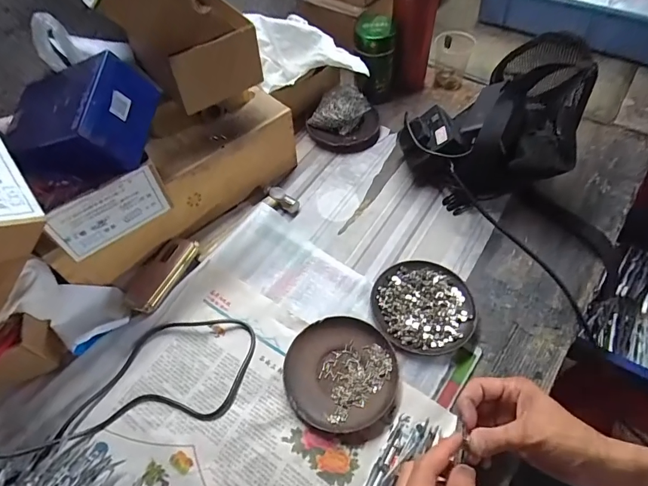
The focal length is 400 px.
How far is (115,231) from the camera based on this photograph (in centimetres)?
41.6

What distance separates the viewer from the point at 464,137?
20.63 inches

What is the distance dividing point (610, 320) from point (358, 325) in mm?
407

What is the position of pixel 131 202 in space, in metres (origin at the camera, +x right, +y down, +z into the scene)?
(-0.194, -0.041, 0.406)

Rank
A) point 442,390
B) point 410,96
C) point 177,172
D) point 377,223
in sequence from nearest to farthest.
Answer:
point 442,390 → point 177,172 → point 377,223 → point 410,96

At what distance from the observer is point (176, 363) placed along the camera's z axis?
0.448m

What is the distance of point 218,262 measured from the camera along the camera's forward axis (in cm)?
48.6

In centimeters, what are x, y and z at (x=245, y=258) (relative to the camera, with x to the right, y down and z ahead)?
(-9.9, 2.0, 50.3)

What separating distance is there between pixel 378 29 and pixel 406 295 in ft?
1.331

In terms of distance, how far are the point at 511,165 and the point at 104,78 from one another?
459 millimetres

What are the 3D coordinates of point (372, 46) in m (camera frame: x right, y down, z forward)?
(0.074, -0.296, 0.606)

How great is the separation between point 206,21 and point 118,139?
165 millimetres

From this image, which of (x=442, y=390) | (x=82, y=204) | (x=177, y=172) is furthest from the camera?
(x=177, y=172)

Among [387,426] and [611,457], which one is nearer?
[611,457]

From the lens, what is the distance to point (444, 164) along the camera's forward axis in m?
0.542

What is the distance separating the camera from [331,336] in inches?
17.65

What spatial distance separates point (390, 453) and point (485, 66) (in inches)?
26.55

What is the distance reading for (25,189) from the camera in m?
0.343

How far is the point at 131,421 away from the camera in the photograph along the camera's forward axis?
412mm

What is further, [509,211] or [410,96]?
[410,96]

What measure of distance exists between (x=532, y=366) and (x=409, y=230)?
0.702ft

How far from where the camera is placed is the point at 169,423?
0.410m

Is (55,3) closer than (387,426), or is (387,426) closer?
(387,426)
